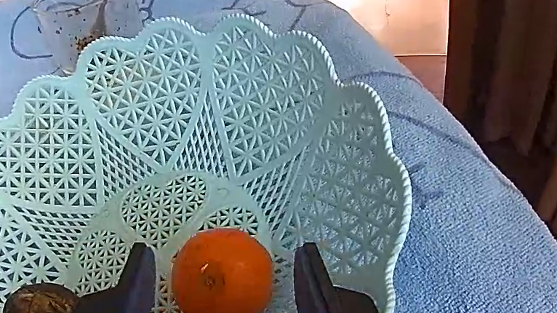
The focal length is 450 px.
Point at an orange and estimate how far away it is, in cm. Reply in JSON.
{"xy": [222, 277], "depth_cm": 14.9}
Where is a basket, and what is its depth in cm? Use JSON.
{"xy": [153, 105], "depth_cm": 23.8}
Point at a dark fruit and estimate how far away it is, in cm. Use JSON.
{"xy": [41, 308], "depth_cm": 16.8}
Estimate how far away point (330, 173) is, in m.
0.174
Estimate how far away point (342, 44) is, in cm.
25.2
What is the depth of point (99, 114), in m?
0.240
